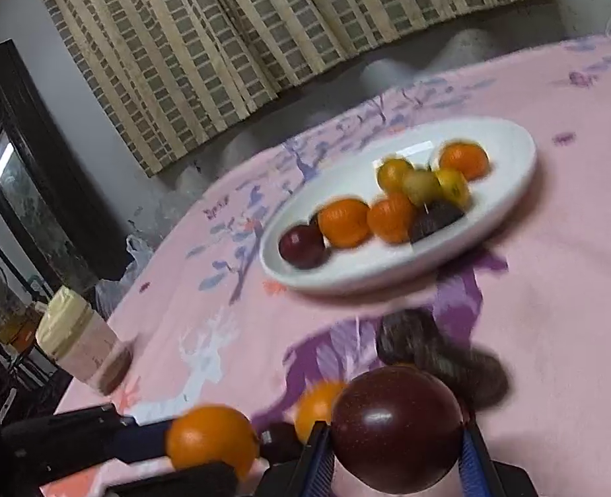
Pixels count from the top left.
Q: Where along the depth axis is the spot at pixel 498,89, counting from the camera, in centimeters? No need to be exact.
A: about 51 centimeters
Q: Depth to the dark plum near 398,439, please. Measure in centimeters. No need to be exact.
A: about 10 centimeters
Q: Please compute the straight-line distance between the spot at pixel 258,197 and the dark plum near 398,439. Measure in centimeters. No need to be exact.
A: about 56 centimeters
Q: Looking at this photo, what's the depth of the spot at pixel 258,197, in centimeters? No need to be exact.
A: about 63 centimeters
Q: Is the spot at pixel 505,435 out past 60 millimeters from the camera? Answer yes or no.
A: yes
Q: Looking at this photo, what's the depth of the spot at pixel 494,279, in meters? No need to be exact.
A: about 0.23 meters
